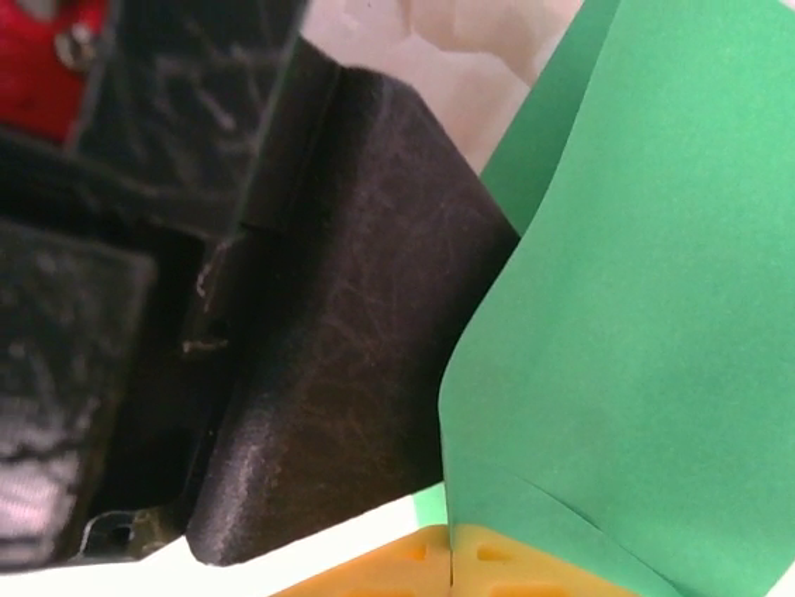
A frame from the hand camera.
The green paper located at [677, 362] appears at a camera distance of 110 mm.
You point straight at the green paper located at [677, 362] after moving 45 mm to the right and 21 mm up.
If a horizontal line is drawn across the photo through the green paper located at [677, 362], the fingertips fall below it.
